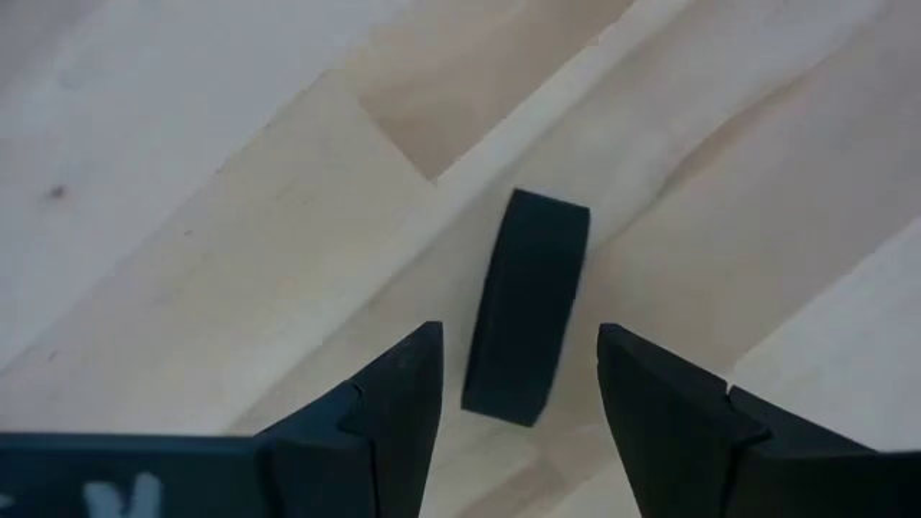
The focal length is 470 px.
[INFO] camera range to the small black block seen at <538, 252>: 0.116 meters
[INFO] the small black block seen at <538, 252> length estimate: 0.057 meters
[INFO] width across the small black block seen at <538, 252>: 0.022 meters
